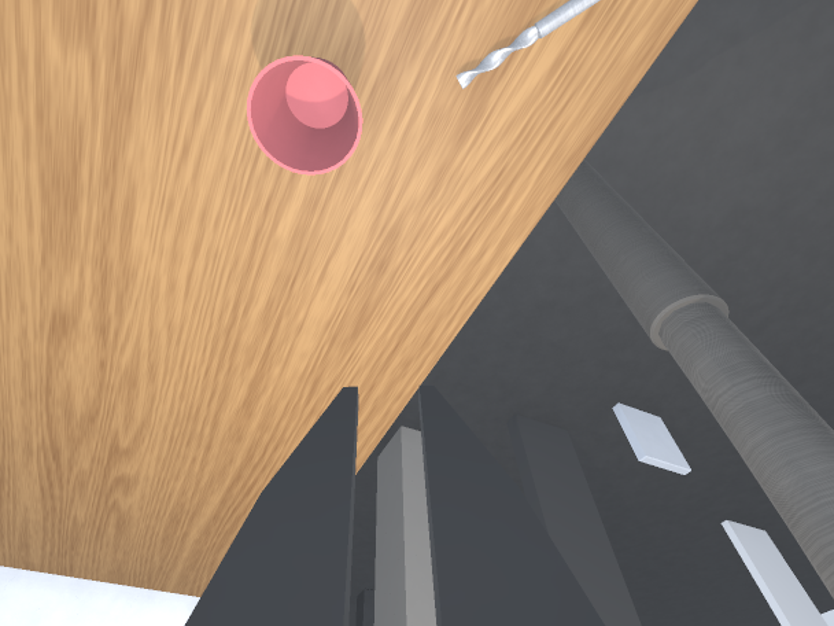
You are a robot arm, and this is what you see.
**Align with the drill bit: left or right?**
Right.

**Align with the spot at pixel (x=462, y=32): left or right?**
Right.

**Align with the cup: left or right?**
Left.

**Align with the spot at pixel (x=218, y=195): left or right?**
Left.

